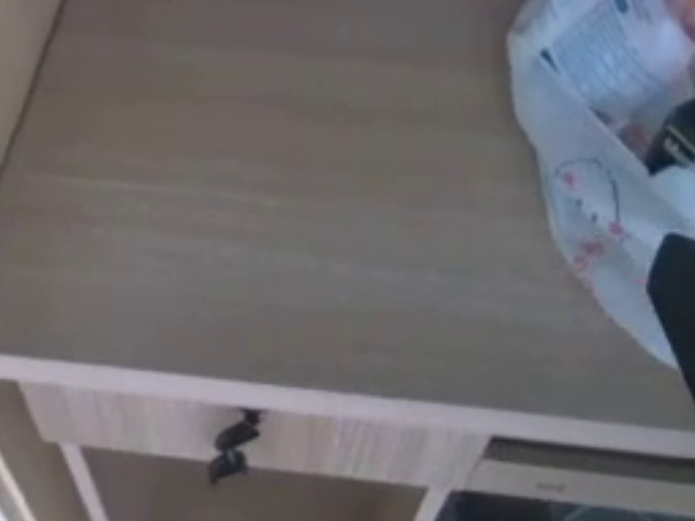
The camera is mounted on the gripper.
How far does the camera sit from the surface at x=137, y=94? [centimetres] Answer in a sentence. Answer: The surface at x=137, y=94 lies at roughly 61.5 centimetres from the camera.
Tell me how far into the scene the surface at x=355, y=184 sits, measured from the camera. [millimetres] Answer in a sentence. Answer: From where the picture was taken, the surface at x=355, y=184 is about 589 millimetres away.
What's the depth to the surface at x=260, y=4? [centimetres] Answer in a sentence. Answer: In camera coordinates, the surface at x=260, y=4 has a depth of 68.8 centimetres.
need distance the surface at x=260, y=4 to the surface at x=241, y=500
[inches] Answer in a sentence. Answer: Between the surface at x=260, y=4 and the surface at x=241, y=500, the distance is 24.0 inches.
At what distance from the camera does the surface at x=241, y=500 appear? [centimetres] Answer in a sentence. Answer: From the viewpoint of this photo, the surface at x=241, y=500 is 106.5 centimetres away.
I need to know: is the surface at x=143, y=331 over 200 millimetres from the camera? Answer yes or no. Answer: Yes.
